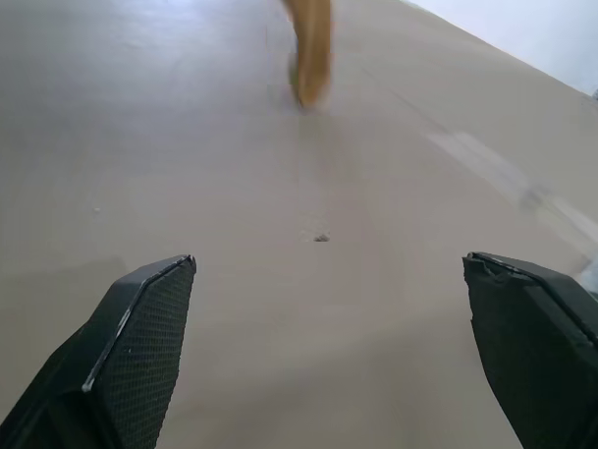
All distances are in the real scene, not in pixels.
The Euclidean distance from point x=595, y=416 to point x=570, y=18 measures 1.104m.
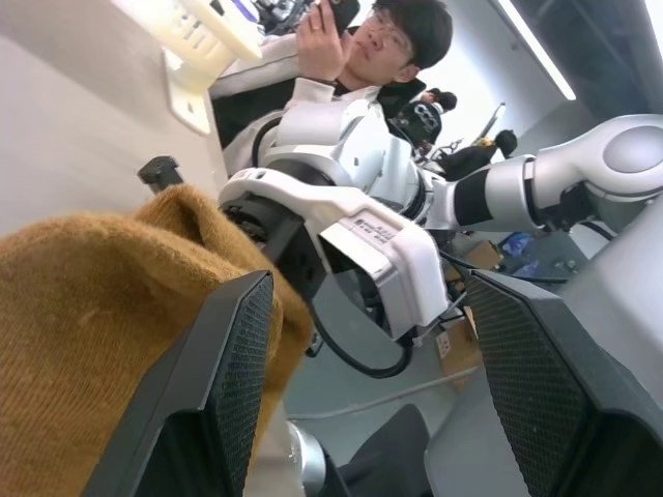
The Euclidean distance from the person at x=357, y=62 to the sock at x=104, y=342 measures 0.943m.
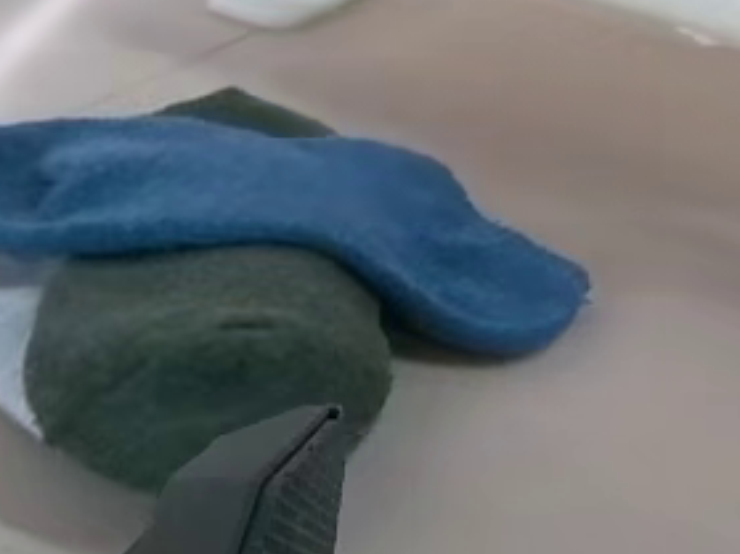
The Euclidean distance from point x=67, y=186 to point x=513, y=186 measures 0.159m.
